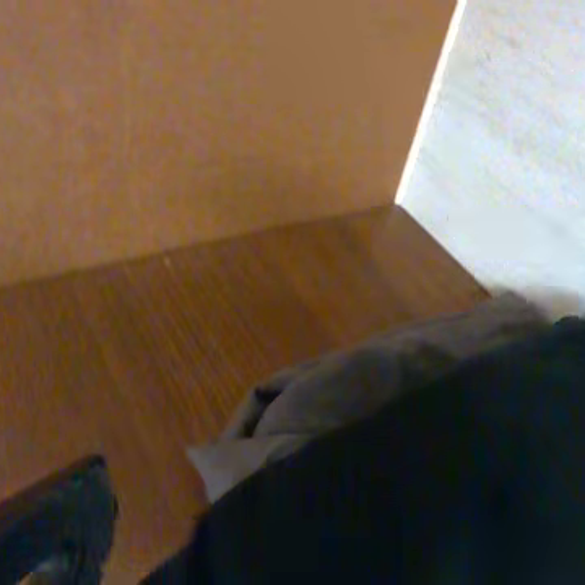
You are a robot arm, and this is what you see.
Give the straight-line distance between the black garment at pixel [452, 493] and the tool tip. Report lengths in inches. No need to be exact. Just the number.
5
